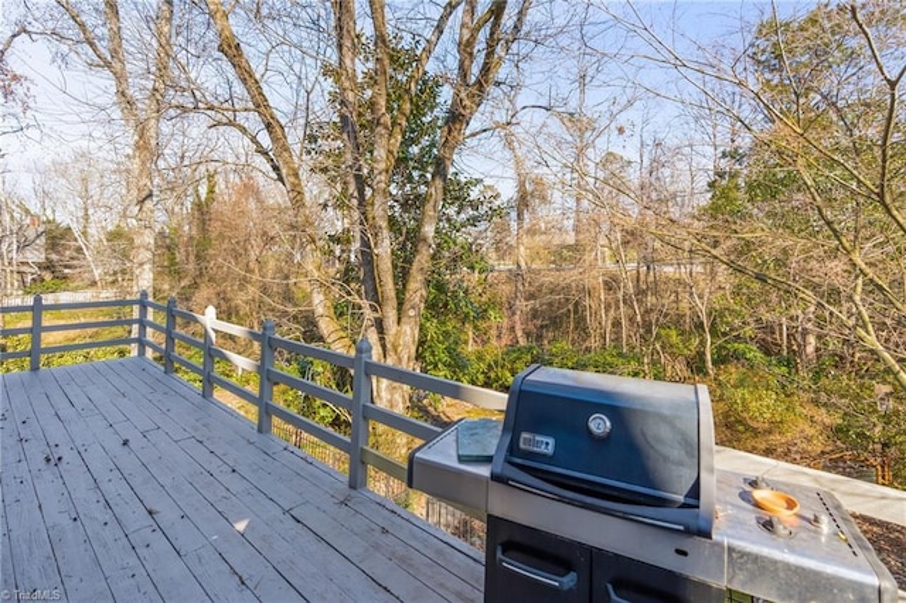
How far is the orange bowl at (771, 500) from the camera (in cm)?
109.4
